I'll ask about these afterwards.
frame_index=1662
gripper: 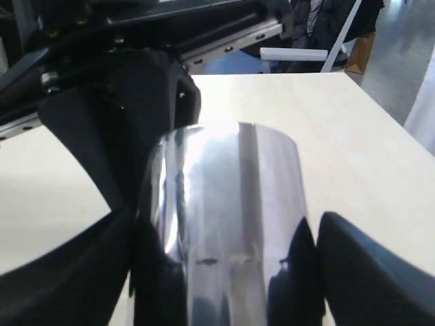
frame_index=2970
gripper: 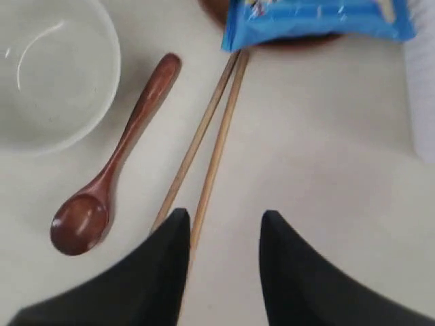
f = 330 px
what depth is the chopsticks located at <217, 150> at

Somewhere near 26.8 centimeters.

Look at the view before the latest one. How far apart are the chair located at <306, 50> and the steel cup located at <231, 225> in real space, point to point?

About 95.9 centimeters apart.

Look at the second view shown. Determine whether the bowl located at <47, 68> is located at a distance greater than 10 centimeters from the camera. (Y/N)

Y

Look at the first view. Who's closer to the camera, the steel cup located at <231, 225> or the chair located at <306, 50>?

The steel cup, it seems.

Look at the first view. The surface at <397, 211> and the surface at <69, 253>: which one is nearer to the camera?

Closer: the surface at <69, 253>

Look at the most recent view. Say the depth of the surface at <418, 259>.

25.9 centimeters.

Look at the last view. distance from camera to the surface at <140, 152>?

That's 27.3 centimeters.

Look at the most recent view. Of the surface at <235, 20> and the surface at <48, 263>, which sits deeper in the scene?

The surface at <48, 263> is further.

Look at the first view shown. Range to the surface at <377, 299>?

Its depth is about 7.8 centimeters.

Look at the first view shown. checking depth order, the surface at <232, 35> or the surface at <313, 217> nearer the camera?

The surface at <232, 35>, I think.

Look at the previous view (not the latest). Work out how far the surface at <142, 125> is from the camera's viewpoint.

Close to 14.6 centimeters.

